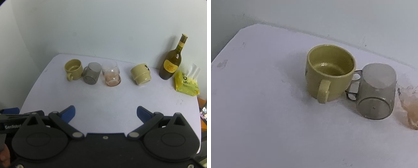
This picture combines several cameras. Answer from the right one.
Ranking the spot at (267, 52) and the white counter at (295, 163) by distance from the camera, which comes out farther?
The spot at (267, 52) is further away.
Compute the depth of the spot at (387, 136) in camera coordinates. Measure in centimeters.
Looks like 41.2 centimeters.
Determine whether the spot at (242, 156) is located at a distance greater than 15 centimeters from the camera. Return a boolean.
True
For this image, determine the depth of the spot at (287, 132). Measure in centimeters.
Looks like 39.3 centimeters.
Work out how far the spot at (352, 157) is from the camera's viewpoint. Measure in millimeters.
About 378 millimeters.
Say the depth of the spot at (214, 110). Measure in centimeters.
Somewhere near 40.5 centimeters.
